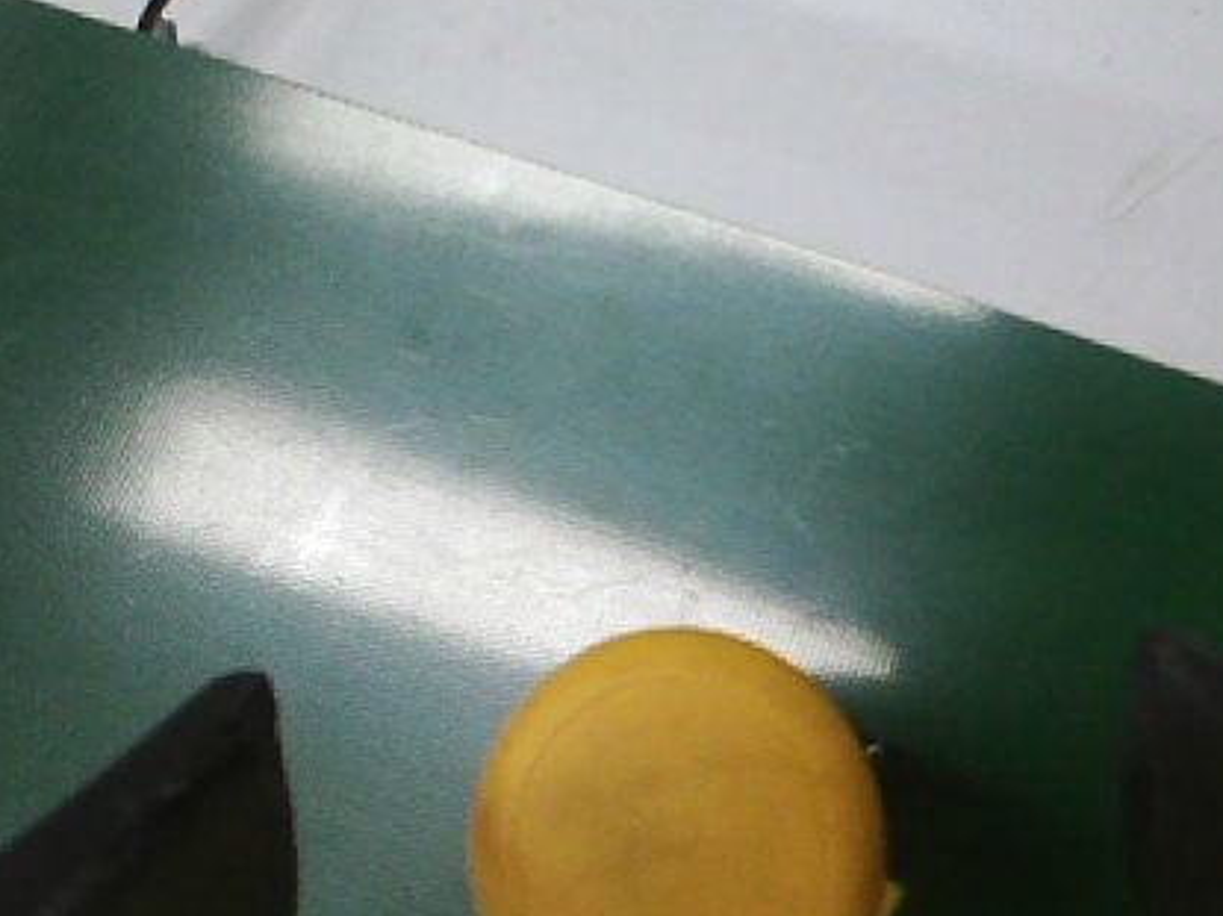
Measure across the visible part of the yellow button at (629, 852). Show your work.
True span ~ 3.7 cm
Edges: (472, 852), (882, 852)
Span in the image = 882 - 472 = 410 px
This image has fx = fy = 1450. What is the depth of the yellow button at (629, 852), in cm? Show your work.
Depth = focal length * true span / span in the image = 1450 * 3.7 / 410 = 13.1 cm
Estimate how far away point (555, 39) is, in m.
0.31
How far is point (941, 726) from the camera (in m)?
0.20
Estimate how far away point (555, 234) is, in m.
0.22
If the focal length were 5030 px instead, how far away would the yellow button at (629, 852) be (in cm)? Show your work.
Depth = focal length * true span / span in the image = 5030 * 3.7 / 410 = 45.4 cm
